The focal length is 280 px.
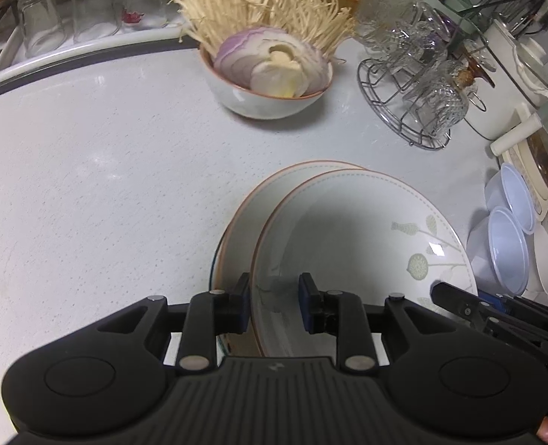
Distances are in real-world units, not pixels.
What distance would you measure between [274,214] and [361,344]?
10.3 centimetres

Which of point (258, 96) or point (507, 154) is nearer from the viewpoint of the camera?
point (258, 96)

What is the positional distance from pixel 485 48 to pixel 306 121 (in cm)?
36.5

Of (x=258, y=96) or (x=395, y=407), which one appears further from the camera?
(x=258, y=96)

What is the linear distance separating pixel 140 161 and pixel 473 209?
40.5 cm

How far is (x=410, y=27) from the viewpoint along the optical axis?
255 millimetres

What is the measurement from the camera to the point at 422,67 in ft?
0.833

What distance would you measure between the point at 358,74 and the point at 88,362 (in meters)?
0.396

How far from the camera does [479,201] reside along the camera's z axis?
331 mm

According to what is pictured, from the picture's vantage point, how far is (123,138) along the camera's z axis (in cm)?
21.5

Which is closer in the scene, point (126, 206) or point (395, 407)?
point (395, 407)

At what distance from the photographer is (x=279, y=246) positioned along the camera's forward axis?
16.5cm

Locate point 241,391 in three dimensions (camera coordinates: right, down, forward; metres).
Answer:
(-0.007, 0.036, 0.052)

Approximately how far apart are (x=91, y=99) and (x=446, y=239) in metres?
0.348

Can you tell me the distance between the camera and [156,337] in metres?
0.077

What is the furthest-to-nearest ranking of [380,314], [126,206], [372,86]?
[372,86]
[126,206]
[380,314]

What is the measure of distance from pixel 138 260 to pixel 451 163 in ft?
1.301

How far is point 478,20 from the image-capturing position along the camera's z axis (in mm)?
317

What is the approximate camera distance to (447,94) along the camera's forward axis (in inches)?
9.52

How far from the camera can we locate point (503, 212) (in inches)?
11.11

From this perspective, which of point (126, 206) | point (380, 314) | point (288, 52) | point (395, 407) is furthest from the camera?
point (126, 206)

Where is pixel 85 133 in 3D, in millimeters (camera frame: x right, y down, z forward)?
(-173, -80, 205)

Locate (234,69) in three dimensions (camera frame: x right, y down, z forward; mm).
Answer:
(-28, -107, 175)
